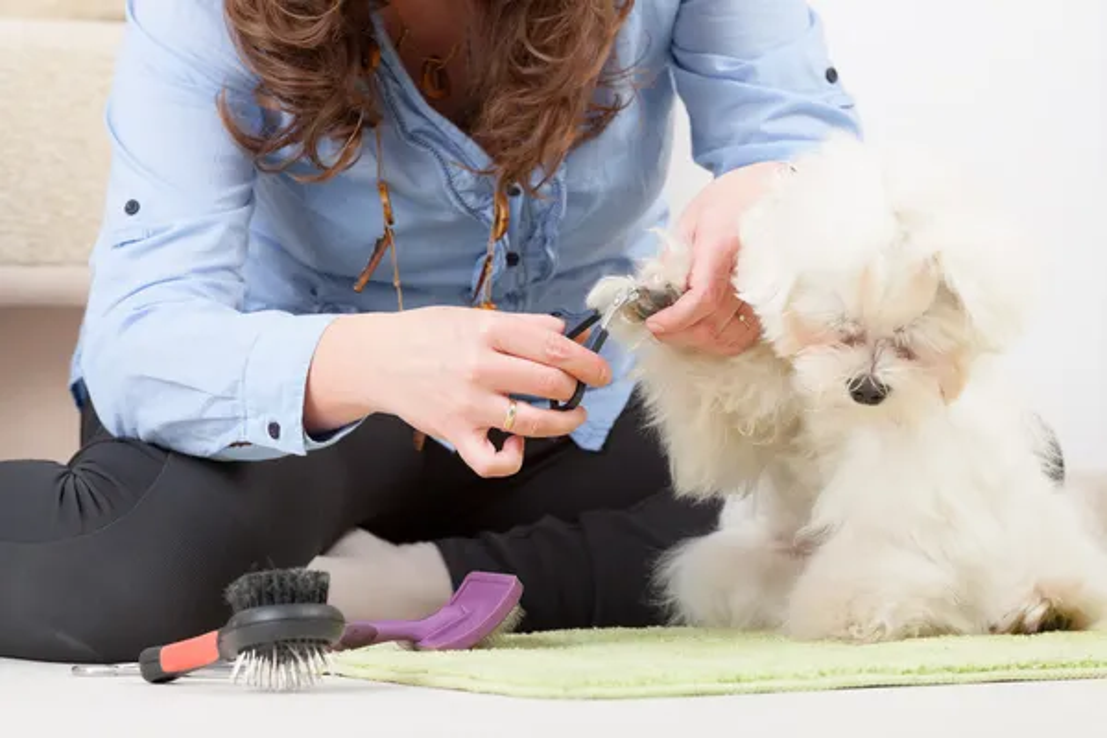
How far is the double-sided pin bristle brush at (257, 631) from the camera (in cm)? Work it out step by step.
Opposite edges: (144, 649), (331, 649)
True size across the line of sight ~ 10.9 cm
Size in the image = 331 - 144 = 187 px
Focal length ~ 2770 px
Depth = focal length * true size / size in the image = 2770 * 10.9 / 187 = 161.5 cm
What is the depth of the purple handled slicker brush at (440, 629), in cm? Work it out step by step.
Opposite edges: (338, 649), (517, 577)
True size across the line of sight ~ 12.8 cm
Size in the image = sqrt((517 - 338)**2 + (649 - 577)**2) = 193 px
Depth = focal length * true size / size in the image = 2770 * 12.8 / 193 = 183.7 cm
